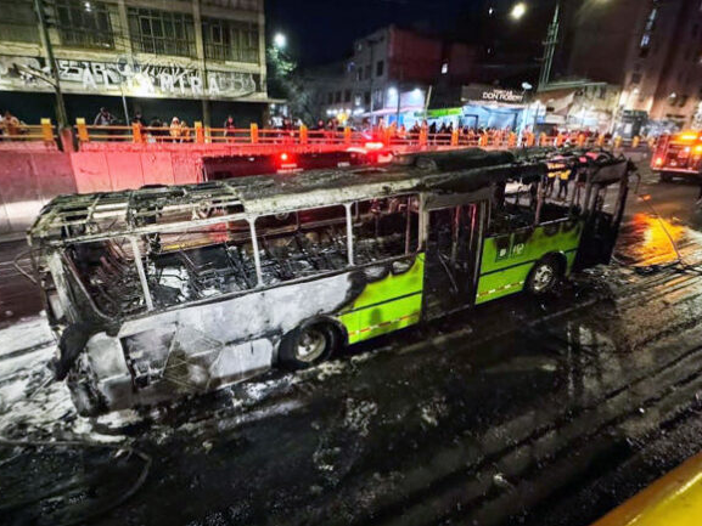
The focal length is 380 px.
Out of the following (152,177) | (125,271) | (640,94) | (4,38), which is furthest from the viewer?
(640,94)

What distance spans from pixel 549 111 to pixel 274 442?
34.9 metres

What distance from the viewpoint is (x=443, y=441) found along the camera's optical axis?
15.3ft

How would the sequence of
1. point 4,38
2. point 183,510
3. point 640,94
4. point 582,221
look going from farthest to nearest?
point 640,94
point 4,38
point 582,221
point 183,510

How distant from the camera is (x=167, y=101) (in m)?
24.2

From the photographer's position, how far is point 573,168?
25.4ft

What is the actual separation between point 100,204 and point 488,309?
692 cm

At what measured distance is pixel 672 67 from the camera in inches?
1713

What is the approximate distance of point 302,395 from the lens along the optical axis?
5442mm

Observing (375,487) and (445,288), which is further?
(445,288)

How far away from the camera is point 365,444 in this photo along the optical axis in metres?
4.64

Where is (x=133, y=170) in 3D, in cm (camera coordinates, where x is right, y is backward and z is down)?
(-878, -1488, -371)

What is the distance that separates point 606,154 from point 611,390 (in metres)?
5.16

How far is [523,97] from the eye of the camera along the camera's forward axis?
98.3 ft

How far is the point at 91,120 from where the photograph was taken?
75.0ft

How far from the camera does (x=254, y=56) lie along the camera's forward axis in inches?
993

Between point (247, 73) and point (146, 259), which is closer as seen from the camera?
point (146, 259)

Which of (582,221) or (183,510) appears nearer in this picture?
(183,510)

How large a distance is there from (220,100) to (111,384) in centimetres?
2464

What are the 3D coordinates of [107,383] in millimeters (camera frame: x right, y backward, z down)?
(-3049, -4609, 1506)

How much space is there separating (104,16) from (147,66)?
308 centimetres

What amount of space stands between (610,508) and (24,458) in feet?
21.1

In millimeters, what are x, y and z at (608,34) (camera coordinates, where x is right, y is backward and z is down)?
(25666, -39522, -22872)
